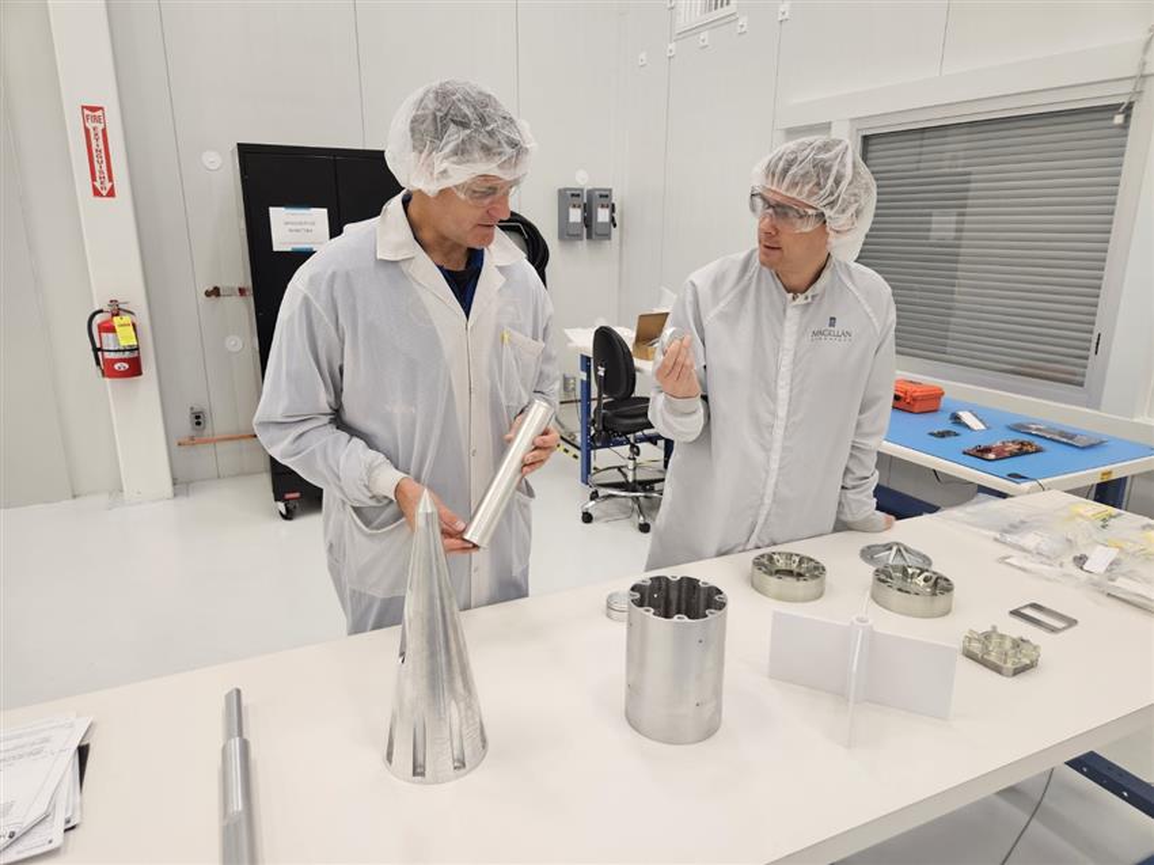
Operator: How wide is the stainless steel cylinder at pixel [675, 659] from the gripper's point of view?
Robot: 0.12 m.
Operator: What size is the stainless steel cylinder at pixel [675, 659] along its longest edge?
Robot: 0.21 m.
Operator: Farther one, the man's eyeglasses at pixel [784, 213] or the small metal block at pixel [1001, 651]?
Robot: The man's eyeglasses.
